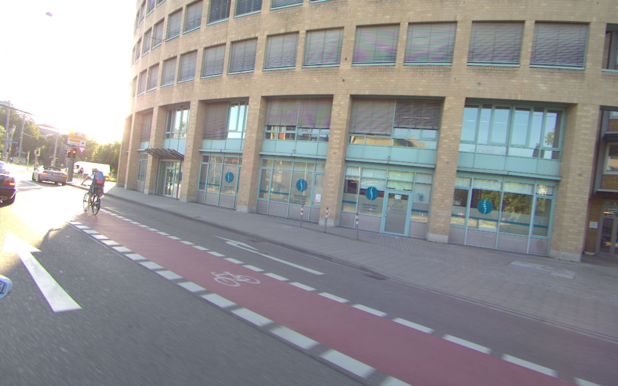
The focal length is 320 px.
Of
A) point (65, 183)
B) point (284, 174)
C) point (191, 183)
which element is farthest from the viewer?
point (65, 183)

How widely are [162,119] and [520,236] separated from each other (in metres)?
25.3

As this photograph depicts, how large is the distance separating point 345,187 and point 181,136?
13.8 metres

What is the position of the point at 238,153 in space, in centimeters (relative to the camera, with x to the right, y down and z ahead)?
(-462, -294, 2036)

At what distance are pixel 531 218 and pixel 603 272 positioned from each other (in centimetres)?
353

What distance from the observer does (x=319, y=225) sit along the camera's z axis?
55.7 ft

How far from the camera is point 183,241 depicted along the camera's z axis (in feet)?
28.7

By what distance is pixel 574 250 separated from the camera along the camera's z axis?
45.9ft

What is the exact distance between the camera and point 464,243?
1551cm

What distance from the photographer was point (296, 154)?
60.4 ft

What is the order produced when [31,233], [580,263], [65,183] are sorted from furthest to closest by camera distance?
[65,183] > [580,263] > [31,233]

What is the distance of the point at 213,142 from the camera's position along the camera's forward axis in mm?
21698

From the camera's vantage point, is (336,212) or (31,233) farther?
(336,212)

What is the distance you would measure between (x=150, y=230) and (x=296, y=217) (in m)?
9.51

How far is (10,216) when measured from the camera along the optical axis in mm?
8699

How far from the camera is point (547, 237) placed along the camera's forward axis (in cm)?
1486

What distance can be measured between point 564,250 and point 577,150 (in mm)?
4287

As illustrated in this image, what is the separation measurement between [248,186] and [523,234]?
1459 cm

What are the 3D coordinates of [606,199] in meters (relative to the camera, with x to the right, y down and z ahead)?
(17.63, -0.11, 18.91)

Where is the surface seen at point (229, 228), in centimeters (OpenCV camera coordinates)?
(-319, 102, 1260)

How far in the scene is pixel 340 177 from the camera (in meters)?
16.7

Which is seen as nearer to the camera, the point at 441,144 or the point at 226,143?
the point at 441,144
